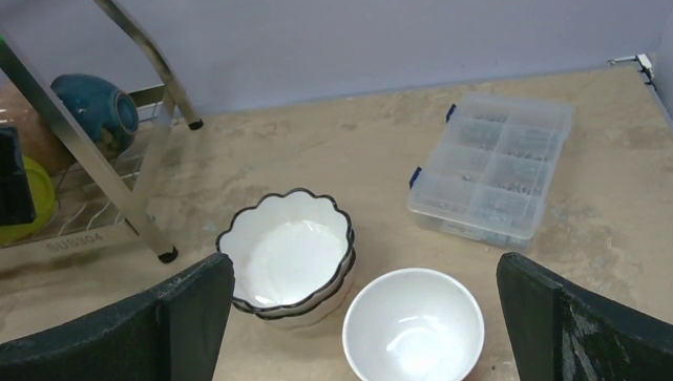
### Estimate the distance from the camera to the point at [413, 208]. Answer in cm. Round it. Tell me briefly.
Somewhere near 48 centimetres.

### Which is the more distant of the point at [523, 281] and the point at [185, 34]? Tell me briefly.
Probably the point at [185, 34].

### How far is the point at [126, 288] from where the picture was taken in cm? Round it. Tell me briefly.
It's roughly 55 centimetres from the lens.

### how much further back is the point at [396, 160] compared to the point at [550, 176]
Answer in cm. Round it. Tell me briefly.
The gap is 13 centimetres.

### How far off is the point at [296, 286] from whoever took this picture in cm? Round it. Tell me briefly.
It's about 46 centimetres away.

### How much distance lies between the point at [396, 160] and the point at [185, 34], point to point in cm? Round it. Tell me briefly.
Around 37 centimetres, point to point.

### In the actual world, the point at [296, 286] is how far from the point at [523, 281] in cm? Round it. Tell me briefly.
36 centimetres or so.

